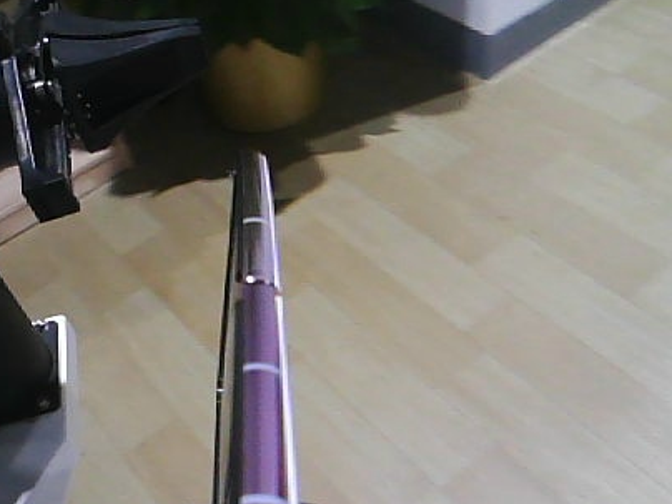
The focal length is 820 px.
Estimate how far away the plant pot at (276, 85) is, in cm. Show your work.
True size ~ 26.7 cm
Endpoints: (205, 85), (321, 85)
Apparent size = 321 - 205 = 116 px
Depth = focal length * true size / apparent size = 820 * 26.7 / 116 = 188.7 cm
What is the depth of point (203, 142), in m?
1.975
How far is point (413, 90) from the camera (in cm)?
194.4
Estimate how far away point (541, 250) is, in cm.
157.4
